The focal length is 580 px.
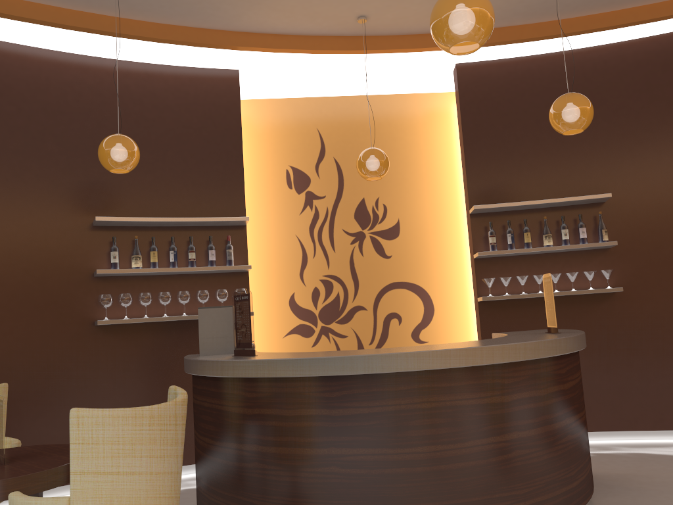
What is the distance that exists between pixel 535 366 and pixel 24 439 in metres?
3.92

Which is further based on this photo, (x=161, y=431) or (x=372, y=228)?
(x=372, y=228)

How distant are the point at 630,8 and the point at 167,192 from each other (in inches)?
183

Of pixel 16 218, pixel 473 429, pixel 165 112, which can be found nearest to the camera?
pixel 473 429

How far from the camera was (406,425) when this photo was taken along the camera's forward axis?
9.97 feet

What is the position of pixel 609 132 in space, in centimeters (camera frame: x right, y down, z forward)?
(264, -116, 564)

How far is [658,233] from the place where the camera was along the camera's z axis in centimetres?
544

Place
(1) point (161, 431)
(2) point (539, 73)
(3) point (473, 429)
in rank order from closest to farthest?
1. (1) point (161, 431)
2. (3) point (473, 429)
3. (2) point (539, 73)

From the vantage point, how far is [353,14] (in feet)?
17.2

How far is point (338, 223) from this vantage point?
21.1ft

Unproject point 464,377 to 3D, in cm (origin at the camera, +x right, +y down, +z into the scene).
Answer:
(68, 67, 311)

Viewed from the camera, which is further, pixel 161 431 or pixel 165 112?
pixel 165 112

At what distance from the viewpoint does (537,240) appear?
567 cm

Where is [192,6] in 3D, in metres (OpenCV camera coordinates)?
(-1.22, -2.09, 4.94)

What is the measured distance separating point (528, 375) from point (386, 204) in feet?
11.5

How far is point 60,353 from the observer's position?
4.83 meters

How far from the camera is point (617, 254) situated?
18.1ft

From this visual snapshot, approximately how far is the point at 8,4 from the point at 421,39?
3596 mm

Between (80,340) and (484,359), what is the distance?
11.4 ft

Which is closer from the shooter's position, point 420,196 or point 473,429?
point 473,429

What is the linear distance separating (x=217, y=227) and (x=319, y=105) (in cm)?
202

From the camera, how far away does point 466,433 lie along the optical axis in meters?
3.07

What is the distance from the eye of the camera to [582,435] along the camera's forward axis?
11.9 ft
